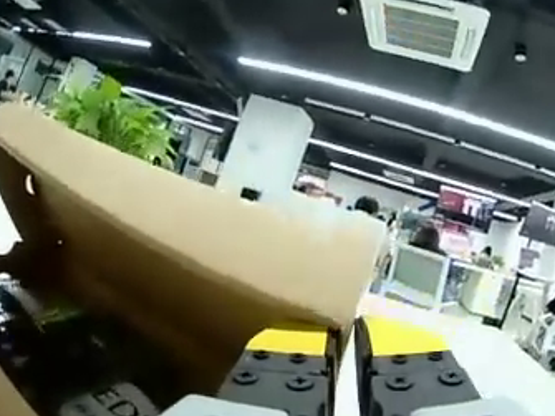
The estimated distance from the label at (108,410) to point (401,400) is 0.18 m.
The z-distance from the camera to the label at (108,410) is 0.16 m.
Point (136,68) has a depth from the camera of 5.30 m.
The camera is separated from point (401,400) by 0.06 m.
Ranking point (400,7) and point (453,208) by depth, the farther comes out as point (453,208).
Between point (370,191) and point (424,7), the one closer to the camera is point (424,7).
